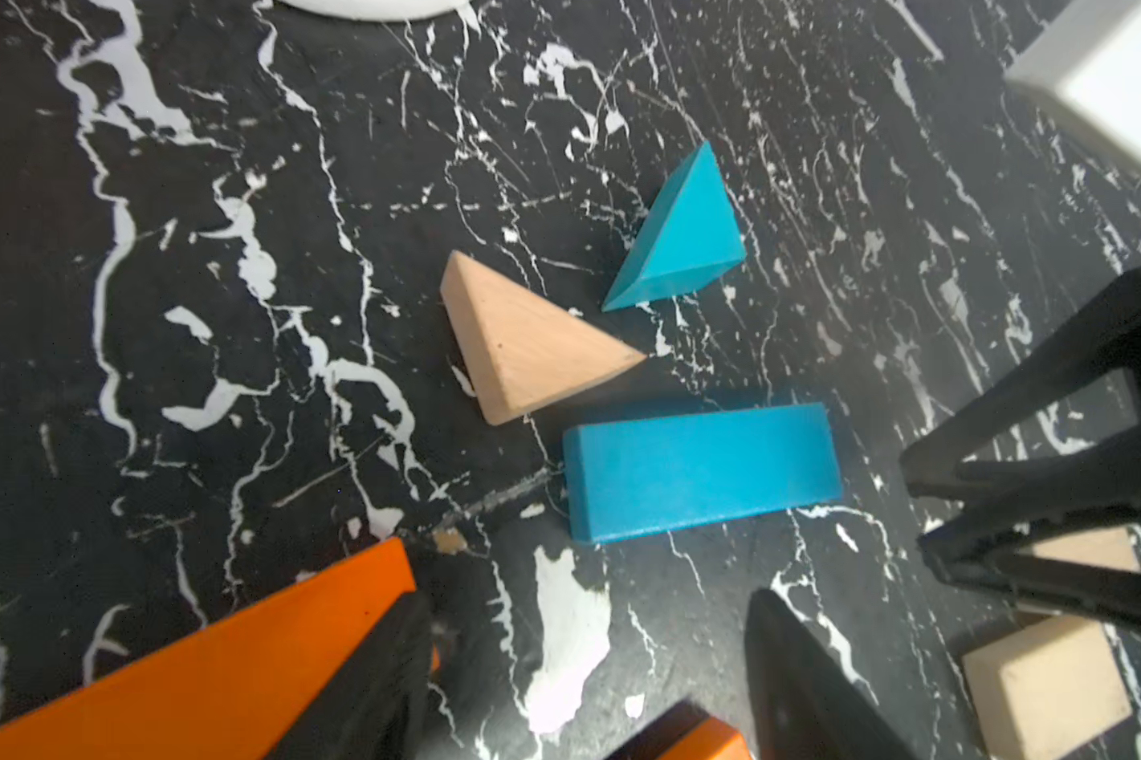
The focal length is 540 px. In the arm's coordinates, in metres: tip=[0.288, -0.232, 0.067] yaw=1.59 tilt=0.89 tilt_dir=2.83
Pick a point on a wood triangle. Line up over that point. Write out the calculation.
Wood triangle: pixel (529, 345)
Where the gripper would land: (512, 590)
Gap right in the image ≈ -0.006 m (measured in the arm's xy plane; from this camera angle, the point appears right of the landing spot)
Gap up in the image ≈ 0.054 m
Image right, in the arm's axes = (cos(yaw), sin(yaw)) = (cos(1.59), sin(1.59)) = (-0.019, 1.000)
Image up, in the arm's axes = (-sin(yaw), cos(yaw)) = (-1.000, -0.019)
Move = gap right × image right + gap up × image up = -0.006 × (-0.019, 1.000) + 0.054 × (-1.000, -0.019) = (-0.054, -0.007) m
Goal = tip + move = (0.288, -0.232) + (-0.054, -0.007) = (0.234, -0.239) m
Distance to move = √((-0.054)² + (-0.007)²) = 0.054 m
Lined up to begin with (within 0.02 m)? 0.054 ≥ 0.02, so no
